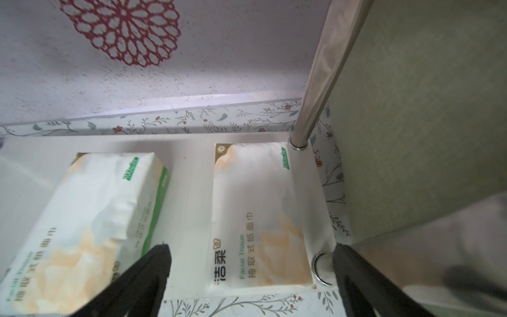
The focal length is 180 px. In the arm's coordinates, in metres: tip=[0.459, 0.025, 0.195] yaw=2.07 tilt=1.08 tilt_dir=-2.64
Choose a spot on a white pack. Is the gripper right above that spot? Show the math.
White pack: pixel (257, 251)
Going straight down, the gripper lands at: (252, 268)
Offset right in the picture ≈ 0.005 m
Offset up in the picture ≈ 0.011 m
Picture right, in the arm's axes = (cos(yaw), sin(yaw)) = (cos(2.07), sin(2.07)) = (-0.479, 0.878)
Picture up, in the arm's axes = (-sin(yaw), cos(yaw)) = (-0.878, -0.479)
Move = offset right × picture right + offset up × picture up = 0.005 × (-0.479, 0.878) + 0.011 × (-0.878, -0.479) = (-0.012, -0.001) m
Target = tip + move = (0.459, 0.025) + (-0.012, -0.001) = (0.447, 0.024) m
Length of the move = √((-0.012)² + (-0.001)²) = 0.012 m
Lined up (within 0.02 m)? 0.012 < 0.02, so yes
